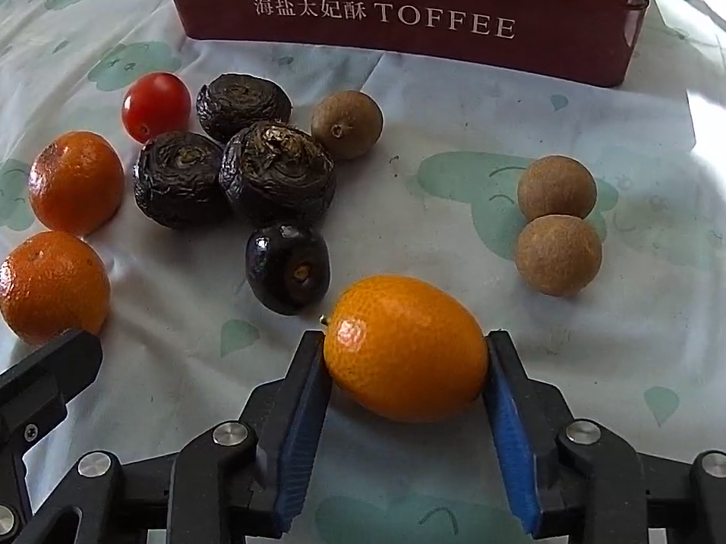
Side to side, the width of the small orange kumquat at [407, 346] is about 4 cm.
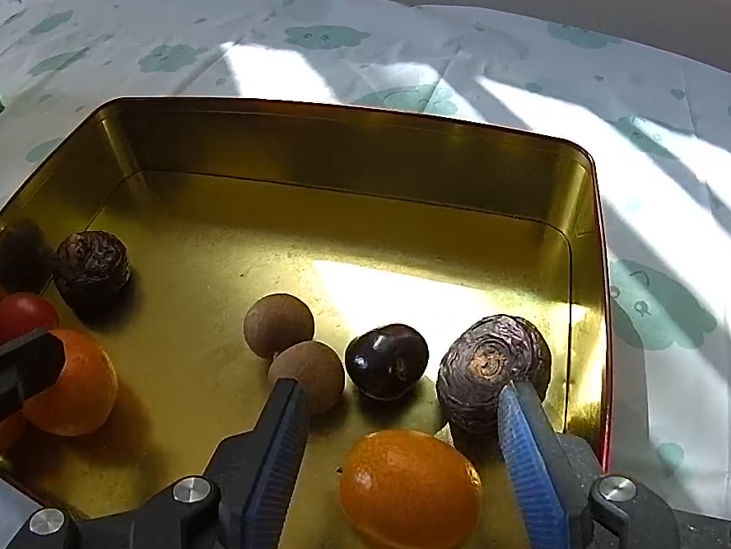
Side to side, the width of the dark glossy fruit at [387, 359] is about 3 cm.
